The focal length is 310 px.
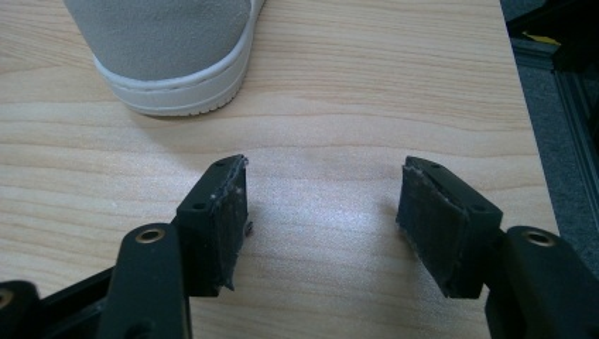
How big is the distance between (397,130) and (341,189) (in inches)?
1.45

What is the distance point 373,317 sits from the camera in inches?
3.67

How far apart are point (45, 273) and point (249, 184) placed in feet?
0.23

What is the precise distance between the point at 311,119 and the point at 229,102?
3.6cm

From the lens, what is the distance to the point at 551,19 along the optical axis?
1.04 meters

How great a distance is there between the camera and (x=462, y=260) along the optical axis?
2.61 inches

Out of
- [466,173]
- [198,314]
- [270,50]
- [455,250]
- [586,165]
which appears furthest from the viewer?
[586,165]

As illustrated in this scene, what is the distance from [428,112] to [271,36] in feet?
0.28

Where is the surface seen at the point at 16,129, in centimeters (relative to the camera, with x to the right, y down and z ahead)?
(-11.6, -1.6, 12.5)

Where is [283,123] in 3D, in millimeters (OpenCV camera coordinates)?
(-7, -19, 128)

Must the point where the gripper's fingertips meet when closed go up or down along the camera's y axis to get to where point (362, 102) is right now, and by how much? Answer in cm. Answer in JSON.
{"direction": "up", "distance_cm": 3.6}

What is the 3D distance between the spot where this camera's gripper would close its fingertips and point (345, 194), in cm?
0.9

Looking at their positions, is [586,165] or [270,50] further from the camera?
[586,165]

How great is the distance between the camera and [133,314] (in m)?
0.05

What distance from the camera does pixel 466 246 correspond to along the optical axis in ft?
0.21

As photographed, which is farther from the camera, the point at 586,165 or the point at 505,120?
the point at 586,165

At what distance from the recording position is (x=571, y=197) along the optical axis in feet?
2.73

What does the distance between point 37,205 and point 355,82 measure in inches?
5.26

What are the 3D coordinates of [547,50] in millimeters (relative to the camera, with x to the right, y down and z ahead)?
(904, -434, 1110)

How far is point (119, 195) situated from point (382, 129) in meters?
0.10

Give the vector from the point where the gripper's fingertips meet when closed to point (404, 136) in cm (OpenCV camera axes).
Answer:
(3.4, -2.0, 1.3)

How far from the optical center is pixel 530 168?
119 millimetres

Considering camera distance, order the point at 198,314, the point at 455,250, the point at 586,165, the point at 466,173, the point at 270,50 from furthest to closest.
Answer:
the point at 586,165, the point at 270,50, the point at 466,173, the point at 198,314, the point at 455,250

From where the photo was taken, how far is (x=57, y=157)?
4.68 inches

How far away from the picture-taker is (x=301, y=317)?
0.09 m

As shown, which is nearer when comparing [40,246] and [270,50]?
[40,246]

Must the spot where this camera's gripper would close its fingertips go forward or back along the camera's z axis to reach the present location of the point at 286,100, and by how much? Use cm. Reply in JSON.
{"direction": "forward", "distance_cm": 2.2}
